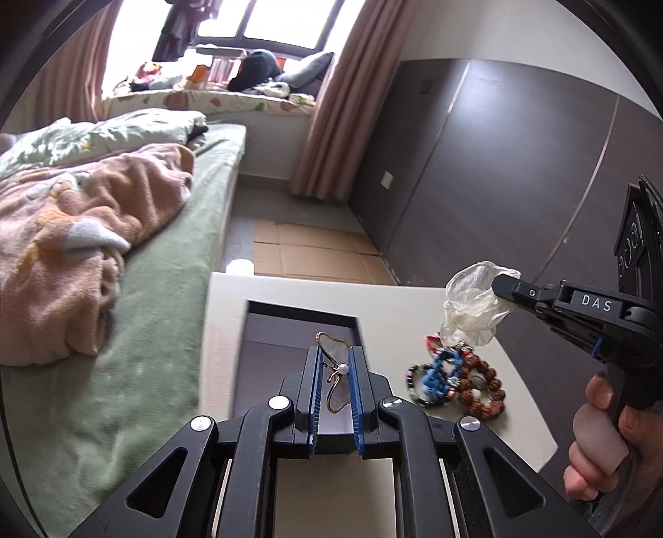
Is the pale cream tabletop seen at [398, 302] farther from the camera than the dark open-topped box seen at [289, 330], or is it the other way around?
pale cream tabletop
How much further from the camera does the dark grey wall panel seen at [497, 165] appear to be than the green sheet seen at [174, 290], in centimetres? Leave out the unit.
42.9
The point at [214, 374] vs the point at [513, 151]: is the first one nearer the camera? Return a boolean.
True
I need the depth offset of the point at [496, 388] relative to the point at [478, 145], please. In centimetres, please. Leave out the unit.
-48.2
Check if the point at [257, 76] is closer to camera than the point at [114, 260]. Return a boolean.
False
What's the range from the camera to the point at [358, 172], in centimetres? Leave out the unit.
171.1
